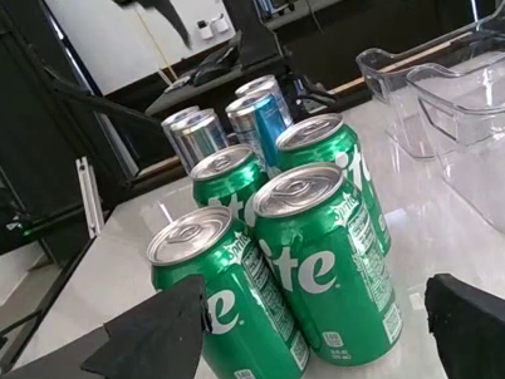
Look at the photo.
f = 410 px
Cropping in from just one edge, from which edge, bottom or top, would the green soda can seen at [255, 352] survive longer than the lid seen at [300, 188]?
Top

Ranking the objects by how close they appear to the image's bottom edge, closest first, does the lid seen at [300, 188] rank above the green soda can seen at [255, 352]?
No

